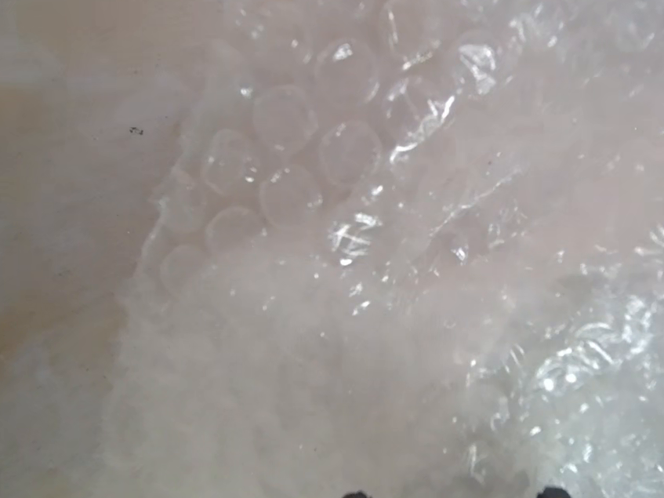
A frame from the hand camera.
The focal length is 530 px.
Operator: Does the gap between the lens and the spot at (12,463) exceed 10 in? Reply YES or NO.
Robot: NO
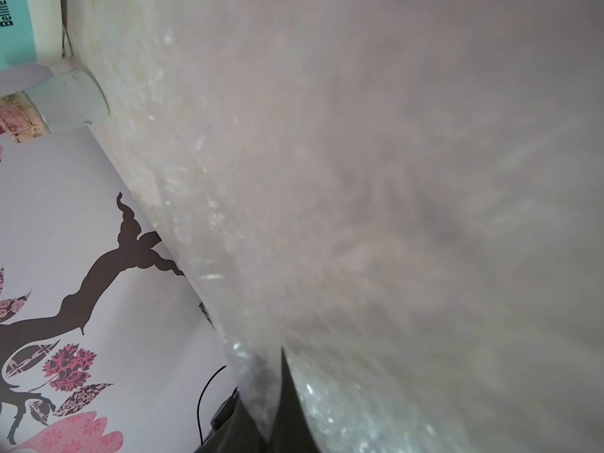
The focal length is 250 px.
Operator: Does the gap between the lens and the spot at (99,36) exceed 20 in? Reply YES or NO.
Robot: NO
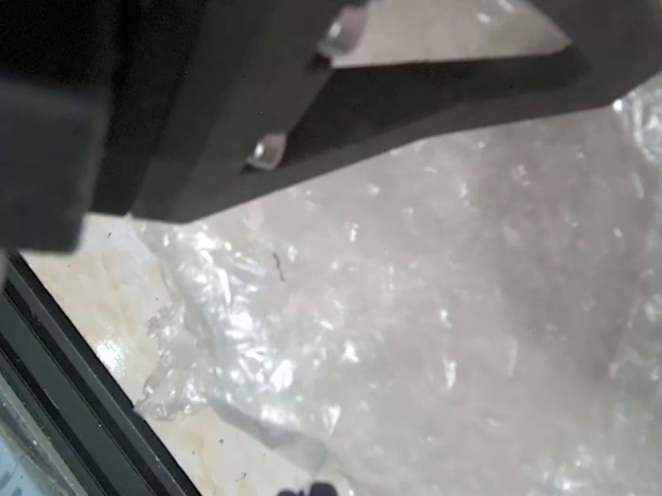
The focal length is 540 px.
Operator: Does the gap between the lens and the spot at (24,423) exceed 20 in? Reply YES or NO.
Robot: NO
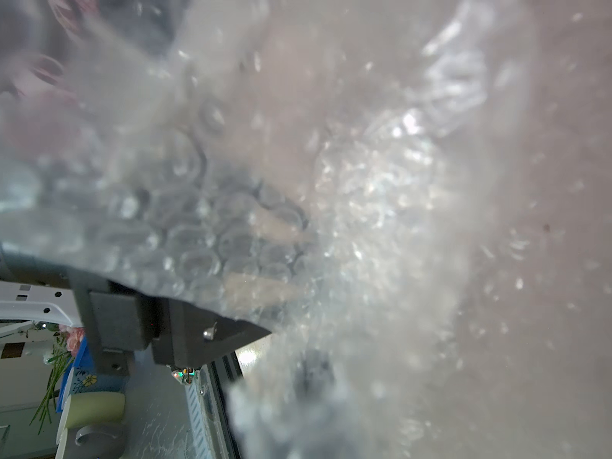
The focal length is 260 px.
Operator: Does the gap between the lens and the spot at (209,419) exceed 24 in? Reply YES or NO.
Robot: NO
